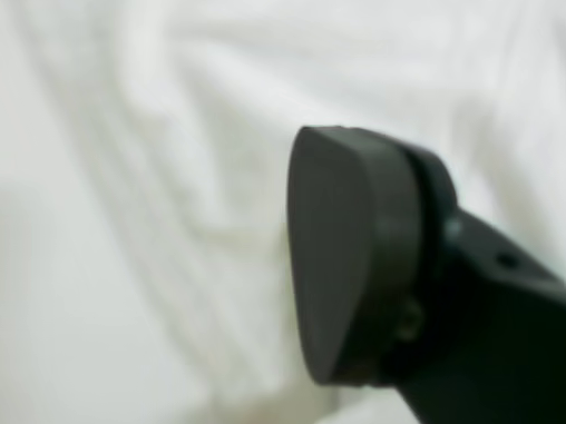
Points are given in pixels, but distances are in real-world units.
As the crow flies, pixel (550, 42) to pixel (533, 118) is 22mm.
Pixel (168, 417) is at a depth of 210mm.
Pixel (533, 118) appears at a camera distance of 195mm.
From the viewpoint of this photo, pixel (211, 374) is 207mm away.
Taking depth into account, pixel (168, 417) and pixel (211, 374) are 23mm apart.
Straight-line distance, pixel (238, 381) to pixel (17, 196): 104mm.
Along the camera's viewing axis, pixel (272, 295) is 203mm out.
